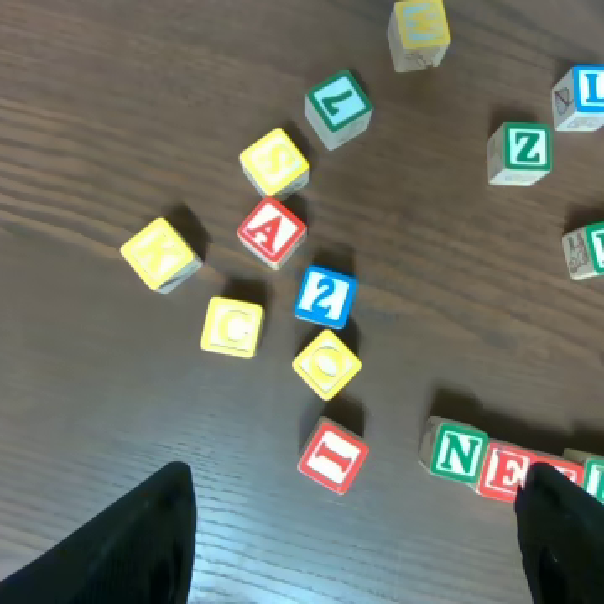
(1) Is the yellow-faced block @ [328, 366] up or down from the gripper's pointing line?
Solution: It's down in the gripper's frame.
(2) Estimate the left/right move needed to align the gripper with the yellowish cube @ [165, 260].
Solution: Just about 0.10m to the left.
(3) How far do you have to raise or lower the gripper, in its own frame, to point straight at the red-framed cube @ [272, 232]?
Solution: Shift 0.03m down.
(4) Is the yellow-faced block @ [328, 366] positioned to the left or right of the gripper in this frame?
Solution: left
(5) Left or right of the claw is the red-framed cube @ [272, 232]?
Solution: That's left.
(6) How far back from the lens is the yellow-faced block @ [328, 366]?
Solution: Roughly 0.31m from the viewpoint.
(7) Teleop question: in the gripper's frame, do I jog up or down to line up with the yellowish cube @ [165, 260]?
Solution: Move down.
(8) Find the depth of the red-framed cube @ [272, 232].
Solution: Looks like 0.31m.
